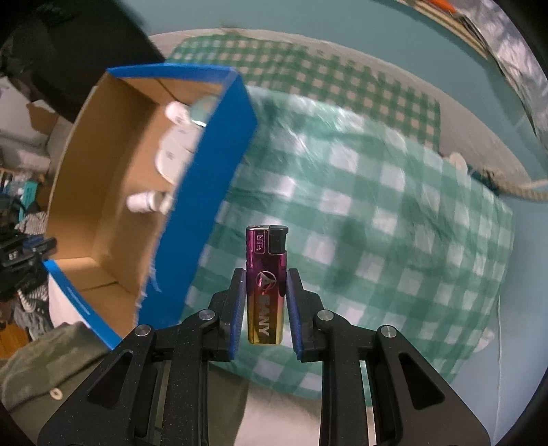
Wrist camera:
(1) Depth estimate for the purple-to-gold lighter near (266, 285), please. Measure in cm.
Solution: Roughly 10.8 centimeters.
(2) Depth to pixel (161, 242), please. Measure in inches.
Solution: Roughly 5.9 inches.
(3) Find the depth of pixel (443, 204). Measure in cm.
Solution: Roughly 21.2 centimeters.
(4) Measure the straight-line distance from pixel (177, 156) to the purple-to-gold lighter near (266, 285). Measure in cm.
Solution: Roughly 15.0 centimeters.
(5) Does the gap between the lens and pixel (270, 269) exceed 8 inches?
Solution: No.
